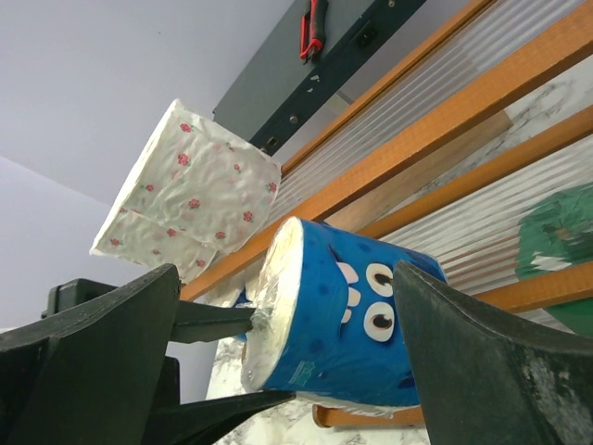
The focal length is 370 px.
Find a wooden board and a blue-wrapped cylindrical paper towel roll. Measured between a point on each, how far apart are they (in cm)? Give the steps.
Wooden board: at (565, 44), depth: about 15.5 cm
Blue-wrapped cylindrical paper towel roll: at (326, 340), depth: about 18.6 cm
Difference across the image: about 17.1 cm
Depth difference = 18.6 - 15.5 = 3.1 cm
Straight-line distance = sqrt(difference across the image^2 + depth difference^2) = sqrt(17.1^2 + 3.1^2) = 17.4 cm
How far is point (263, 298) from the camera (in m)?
0.23
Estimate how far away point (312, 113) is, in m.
0.47
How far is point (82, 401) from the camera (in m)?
0.08
